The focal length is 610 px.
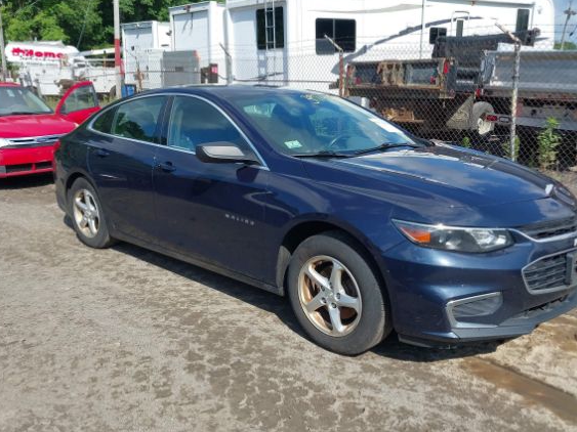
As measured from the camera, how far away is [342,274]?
368cm

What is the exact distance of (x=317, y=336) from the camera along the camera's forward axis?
12.7ft

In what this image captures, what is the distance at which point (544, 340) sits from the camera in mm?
3993

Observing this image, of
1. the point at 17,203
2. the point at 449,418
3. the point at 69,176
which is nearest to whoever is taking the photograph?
the point at 449,418

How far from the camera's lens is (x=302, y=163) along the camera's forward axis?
399 centimetres

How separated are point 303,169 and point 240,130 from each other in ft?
2.21

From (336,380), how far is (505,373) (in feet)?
3.32

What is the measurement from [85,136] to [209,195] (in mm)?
2071

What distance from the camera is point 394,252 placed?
335 cm

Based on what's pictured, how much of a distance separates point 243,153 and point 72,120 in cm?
660

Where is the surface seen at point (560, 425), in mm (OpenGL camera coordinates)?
(1377, -1063, -3079)

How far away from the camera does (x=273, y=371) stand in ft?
11.9

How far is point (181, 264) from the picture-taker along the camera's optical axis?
5.57 meters

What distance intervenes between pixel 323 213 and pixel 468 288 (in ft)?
3.12

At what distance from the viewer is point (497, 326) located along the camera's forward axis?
3355 mm

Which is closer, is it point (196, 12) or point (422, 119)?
point (422, 119)

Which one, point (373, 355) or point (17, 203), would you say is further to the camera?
point (17, 203)

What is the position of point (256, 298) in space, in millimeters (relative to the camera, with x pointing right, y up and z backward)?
(-246, -640, -4755)

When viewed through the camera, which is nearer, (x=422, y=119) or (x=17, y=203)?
(x=17, y=203)

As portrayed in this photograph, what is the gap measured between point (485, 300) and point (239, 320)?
1.77m

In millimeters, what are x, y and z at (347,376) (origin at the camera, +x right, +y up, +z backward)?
(345, -930, -3545)

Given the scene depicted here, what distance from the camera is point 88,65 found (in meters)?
26.9

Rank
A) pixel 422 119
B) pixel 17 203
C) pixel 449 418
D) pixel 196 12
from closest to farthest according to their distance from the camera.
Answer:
pixel 449 418, pixel 17 203, pixel 422 119, pixel 196 12
